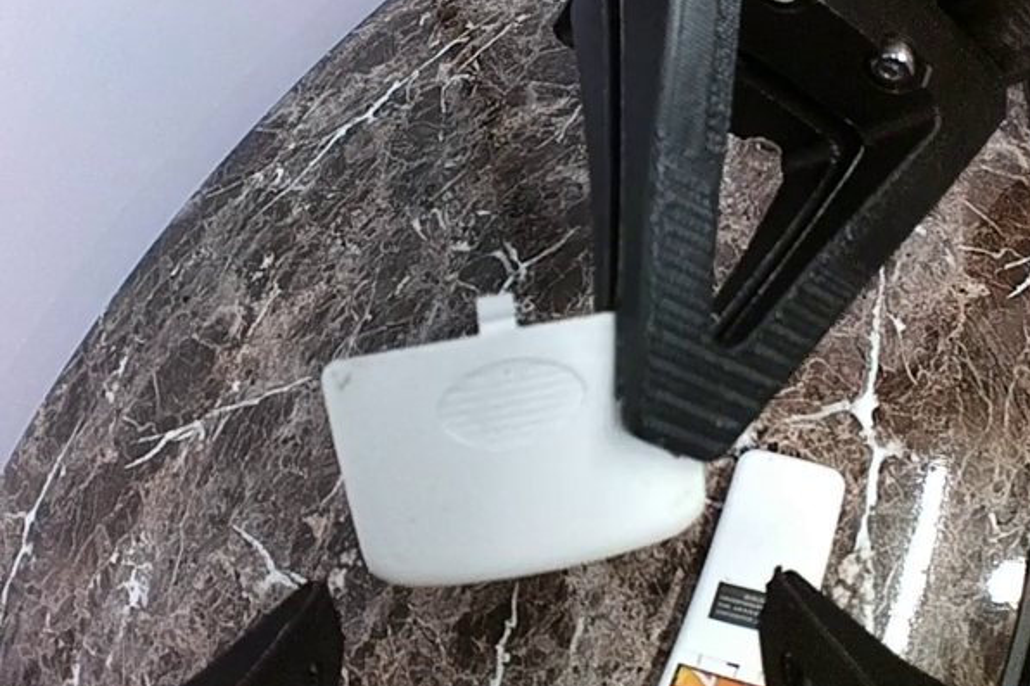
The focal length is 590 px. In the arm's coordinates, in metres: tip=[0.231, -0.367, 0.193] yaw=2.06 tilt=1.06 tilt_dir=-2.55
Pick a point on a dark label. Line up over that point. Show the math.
Dark label: at (735, 603)
Going straight down, the gripper lands at: (552, 613)
Offset right in the picture: about 0.050 m
Offset up in the picture: about 0.014 m
Picture right, in the arm's axes = (cos(yaw), sin(yaw)) = (cos(2.06), sin(2.06)) = (-0.470, 0.883)
Picture up, in the arm's axes = (-sin(yaw), cos(yaw)) = (-0.883, -0.470)
Move = offset right * picture right + offset up * picture up = 0.050 * (-0.470, 0.883) + 0.014 * (-0.883, -0.470) = (-0.036, 0.038) m
Goal = tip + move = (0.231, -0.367) + (-0.036, 0.038) = (0.195, -0.329) m
Length of the move = sqrt((-0.036)^2 + 0.038^2) = 0.052 m
Lined up before moving (within 0.02 m)? 0.052 >= 0.02, so no
